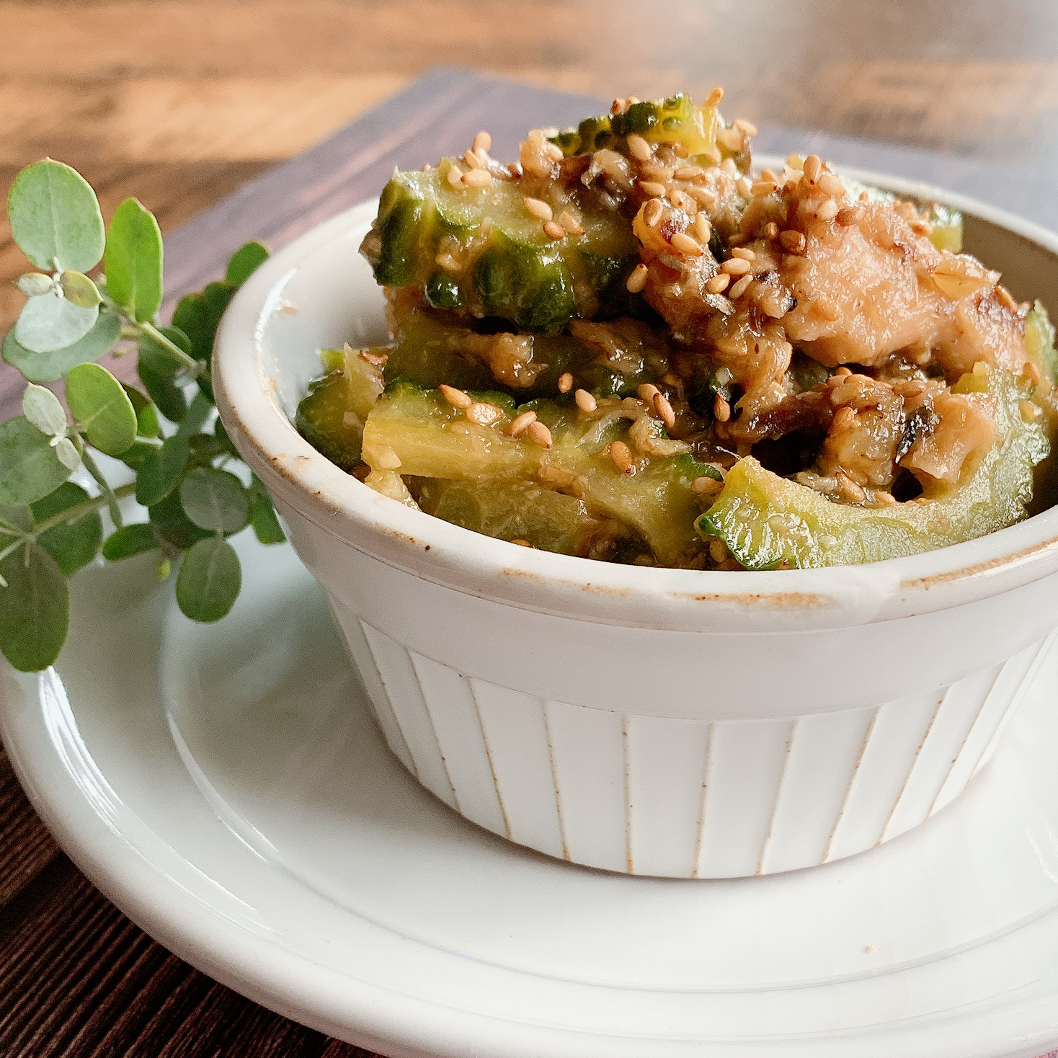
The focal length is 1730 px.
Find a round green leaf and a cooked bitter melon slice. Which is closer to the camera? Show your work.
Round green leaf: pixel (135, 260), depth ≈ 21.9 cm
Cooked bitter melon slice: pixel (884, 530), depth ≈ 18.2 cm
Compare the depths: 18.2 < 21.9
Answer: cooked bitter melon slice
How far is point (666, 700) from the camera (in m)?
0.183
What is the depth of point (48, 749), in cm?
20.8
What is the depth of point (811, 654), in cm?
17.7
